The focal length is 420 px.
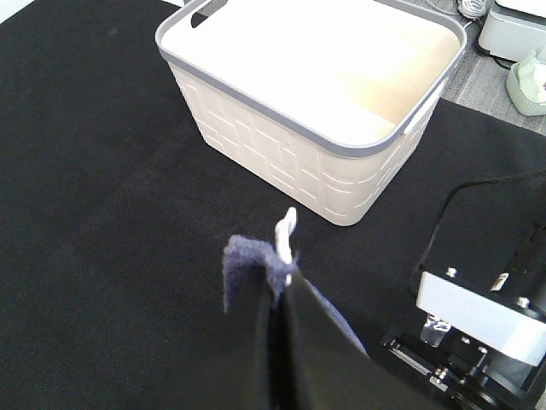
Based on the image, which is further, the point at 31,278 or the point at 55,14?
the point at 55,14

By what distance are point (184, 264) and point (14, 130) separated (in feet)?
1.444

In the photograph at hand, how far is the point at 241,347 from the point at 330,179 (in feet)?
1.453

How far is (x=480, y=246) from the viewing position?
0.577 m

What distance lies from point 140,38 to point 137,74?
0.355 ft

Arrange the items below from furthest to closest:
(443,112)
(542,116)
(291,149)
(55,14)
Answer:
(542,116) > (55,14) > (443,112) > (291,149)

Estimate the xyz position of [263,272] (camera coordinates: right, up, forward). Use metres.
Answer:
(-0.002, -0.023, 0.110)

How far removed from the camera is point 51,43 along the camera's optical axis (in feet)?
2.957

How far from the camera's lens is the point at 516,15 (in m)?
1.565

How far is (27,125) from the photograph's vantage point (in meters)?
0.775

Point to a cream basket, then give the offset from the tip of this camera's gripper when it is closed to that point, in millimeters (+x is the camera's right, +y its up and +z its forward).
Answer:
[281, 145], offset (13, 83, 410)

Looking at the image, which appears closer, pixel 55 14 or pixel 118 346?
pixel 118 346

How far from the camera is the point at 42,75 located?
847mm

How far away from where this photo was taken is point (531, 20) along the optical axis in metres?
1.540

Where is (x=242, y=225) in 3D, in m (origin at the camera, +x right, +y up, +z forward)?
(-0.043, -0.059, 0.625)

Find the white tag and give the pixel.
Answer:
(287, 233)

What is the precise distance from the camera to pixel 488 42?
168.1 centimetres

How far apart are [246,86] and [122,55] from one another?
0.302m

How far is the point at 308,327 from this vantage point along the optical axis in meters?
0.084
